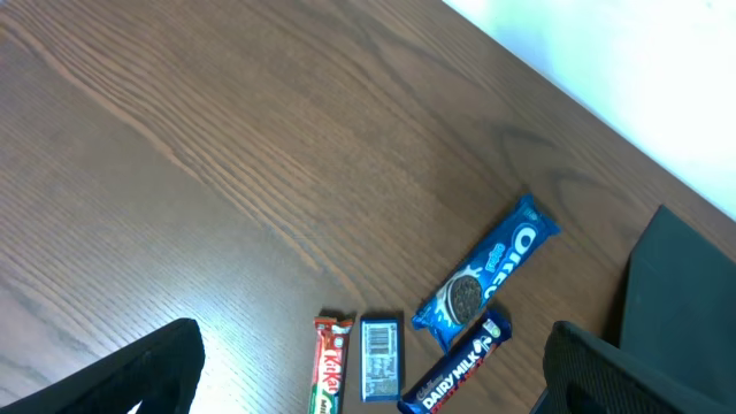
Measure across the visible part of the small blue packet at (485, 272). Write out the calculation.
Physical size ≈ 16.8 cm
Edge pixels: (431, 331), (541, 213)
Apparent size = sqrt((541 - 431)^2 + (331 - 213)^2) = 161 px
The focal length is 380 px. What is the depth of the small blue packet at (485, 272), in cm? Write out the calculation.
Distance = focal length * physical size / apparent size = 380 * 16.8 / 161 = 39.7 cm
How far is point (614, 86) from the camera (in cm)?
43.1
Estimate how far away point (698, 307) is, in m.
0.429
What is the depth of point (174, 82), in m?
0.411
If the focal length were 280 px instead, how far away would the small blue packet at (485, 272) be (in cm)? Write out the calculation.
Distance = focal length * physical size / apparent size = 280 * 16.8 / 161 = 29.2 cm
